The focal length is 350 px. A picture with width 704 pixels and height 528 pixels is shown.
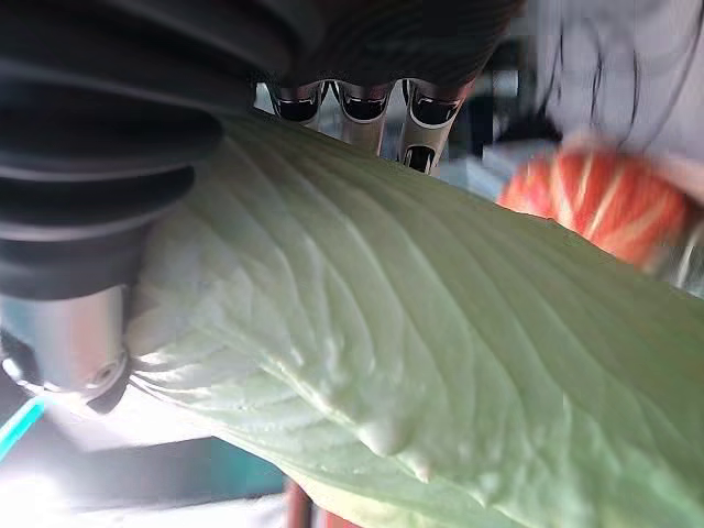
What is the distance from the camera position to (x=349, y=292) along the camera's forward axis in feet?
0.301

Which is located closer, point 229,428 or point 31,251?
point 31,251

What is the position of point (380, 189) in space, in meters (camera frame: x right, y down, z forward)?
(0.013, -0.026, 0.100)

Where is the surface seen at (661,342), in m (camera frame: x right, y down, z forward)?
(0.091, 0.017, 0.097)

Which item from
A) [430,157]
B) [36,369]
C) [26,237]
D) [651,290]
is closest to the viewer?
[26,237]

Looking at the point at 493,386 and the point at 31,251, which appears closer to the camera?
the point at 31,251

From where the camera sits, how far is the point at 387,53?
8.1 centimetres

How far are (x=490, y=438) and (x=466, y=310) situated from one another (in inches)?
1.31

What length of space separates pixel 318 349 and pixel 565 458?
6.9cm

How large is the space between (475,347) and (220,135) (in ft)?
0.260

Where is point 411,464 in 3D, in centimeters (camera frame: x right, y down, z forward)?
(2.0, 4.8, 9.1)

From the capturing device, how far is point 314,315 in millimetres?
90

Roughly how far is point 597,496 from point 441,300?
6.2cm

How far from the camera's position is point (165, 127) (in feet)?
0.199

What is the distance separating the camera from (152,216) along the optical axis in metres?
0.068

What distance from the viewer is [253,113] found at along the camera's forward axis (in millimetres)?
103

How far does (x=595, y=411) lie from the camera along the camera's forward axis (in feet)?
0.293

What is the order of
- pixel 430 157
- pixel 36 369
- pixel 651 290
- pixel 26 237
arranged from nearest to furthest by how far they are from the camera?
pixel 26 237 → pixel 36 369 → pixel 651 290 → pixel 430 157

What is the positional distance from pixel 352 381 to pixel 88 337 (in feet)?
0.202

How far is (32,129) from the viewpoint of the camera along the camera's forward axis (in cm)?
4.9

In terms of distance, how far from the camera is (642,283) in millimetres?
105

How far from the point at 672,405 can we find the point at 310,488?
0.343 ft

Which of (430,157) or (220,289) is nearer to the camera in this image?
(220,289)
